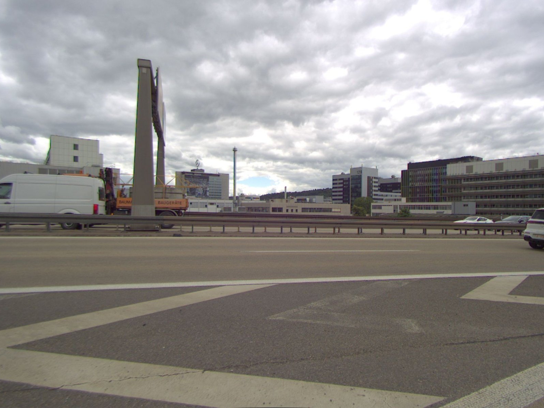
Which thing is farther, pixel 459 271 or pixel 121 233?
pixel 121 233

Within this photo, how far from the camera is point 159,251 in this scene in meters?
9.33

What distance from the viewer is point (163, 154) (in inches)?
1130

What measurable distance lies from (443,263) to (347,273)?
318 centimetres

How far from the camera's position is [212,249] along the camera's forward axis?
9925 mm

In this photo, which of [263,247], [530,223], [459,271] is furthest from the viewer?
[530,223]

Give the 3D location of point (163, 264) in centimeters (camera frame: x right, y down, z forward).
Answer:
(-248, 132, 766)

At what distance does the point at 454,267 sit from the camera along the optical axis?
824 cm

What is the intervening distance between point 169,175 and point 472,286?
62.6ft

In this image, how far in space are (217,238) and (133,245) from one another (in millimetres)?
3112

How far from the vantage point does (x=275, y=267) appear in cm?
750

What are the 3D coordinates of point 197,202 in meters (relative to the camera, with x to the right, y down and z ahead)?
(-4.71, -0.09, 21.28)

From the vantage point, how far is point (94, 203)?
16050mm

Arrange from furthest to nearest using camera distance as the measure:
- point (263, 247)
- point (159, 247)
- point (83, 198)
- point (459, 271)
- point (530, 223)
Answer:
point (83, 198) > point (530, 223) > point (263, 247) > point (159, 247) > point (459, 271)

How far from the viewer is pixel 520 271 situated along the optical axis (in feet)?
26.0

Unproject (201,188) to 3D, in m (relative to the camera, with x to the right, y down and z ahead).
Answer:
(-4.83, -1.02, 22.84)

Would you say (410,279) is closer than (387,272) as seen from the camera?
Yes

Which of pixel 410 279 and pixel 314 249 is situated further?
pixel 314 249

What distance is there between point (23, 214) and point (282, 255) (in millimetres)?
9864

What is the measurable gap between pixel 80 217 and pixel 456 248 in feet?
45.7

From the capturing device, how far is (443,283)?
656 centimetres

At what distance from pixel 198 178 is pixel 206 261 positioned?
1547 cm

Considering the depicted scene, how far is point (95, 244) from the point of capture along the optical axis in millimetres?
10210
